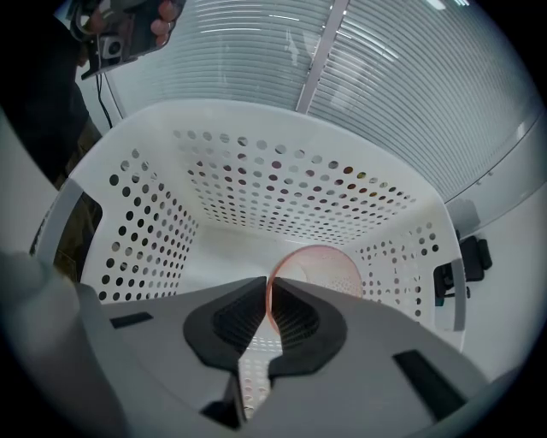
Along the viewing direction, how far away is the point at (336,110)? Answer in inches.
The distance from the camera to the point at (336,110) is 14.3 inches.
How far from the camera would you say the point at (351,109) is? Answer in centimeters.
The camera is separated from the point at (351,109) by 34.1 centimeters.
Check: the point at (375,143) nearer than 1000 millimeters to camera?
yes
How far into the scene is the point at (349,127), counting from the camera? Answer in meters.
Along the camera's viewing axis, the point at (349,127) is 0.402 meters out.
